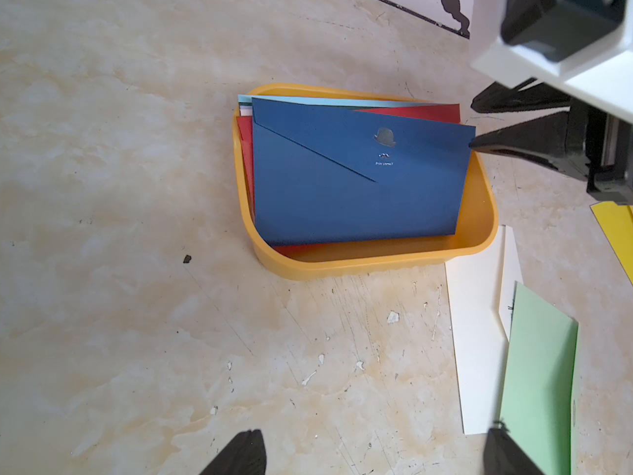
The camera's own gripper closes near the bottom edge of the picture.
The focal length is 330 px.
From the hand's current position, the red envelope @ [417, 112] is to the right.
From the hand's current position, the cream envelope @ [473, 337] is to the right.
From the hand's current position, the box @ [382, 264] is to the right.
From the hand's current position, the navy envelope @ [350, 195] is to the left.
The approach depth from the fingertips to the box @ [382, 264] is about 175 mm.
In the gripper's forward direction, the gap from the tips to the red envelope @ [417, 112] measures 281 mm.
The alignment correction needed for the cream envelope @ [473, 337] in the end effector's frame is 114 mm to the right and 137 mm down.
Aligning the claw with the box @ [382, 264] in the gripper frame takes 13 mm to the right and 33 mm down.
